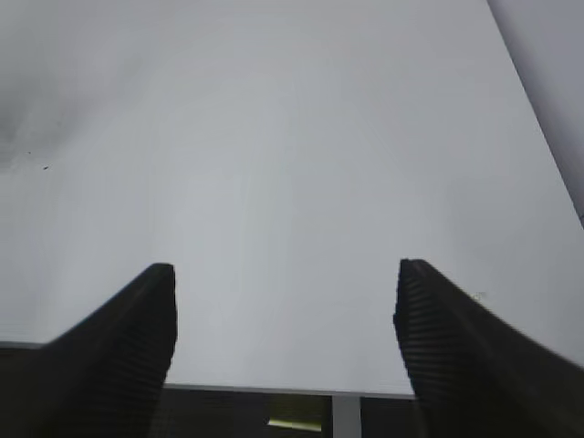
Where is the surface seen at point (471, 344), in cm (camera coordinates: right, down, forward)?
(3.1, 2.5, 8.0)

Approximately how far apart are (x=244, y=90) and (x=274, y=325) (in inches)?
10.92

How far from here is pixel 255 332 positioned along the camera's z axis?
0.35 meters

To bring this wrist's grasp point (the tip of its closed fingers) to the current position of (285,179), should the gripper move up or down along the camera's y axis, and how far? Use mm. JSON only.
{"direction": "up", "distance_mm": 48}

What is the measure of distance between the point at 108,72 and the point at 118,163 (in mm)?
137

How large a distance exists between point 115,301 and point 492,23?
69.2 cm

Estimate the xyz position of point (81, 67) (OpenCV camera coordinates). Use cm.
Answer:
(-24.0, -15.3, 50.9)

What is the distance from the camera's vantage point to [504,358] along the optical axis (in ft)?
0.25

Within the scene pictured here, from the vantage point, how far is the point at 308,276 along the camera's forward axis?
38.7 centimetres

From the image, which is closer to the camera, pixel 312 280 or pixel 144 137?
pixel 312 280

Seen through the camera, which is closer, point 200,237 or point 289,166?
point 200,237

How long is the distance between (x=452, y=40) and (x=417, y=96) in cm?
13.5

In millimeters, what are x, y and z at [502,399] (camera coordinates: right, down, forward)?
(31, 30, 68)

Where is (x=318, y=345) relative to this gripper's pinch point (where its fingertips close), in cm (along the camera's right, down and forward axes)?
(2.0, 8.7, 23.2)

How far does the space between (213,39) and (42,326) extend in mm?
379

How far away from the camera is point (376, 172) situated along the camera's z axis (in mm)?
462

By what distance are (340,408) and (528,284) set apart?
7.90 inches

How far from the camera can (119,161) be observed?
0.44 m

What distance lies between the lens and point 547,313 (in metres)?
0.39

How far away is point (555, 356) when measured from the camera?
0.08 meters

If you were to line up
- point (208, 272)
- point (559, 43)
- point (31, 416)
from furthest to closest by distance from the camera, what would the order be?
point (559, 43) → point (208, 272) → point (31, 416)

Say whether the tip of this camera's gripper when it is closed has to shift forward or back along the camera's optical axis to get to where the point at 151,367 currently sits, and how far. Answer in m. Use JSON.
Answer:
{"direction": "back", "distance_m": 0.021}

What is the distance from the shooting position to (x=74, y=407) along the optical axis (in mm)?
66

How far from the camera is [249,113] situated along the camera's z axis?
1.619ft

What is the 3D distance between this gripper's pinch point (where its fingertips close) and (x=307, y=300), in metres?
0.26

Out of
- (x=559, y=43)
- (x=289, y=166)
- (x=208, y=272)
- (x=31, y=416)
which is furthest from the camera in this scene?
(x=559, y=43)

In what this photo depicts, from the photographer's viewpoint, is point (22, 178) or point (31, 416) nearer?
point (31, 416)
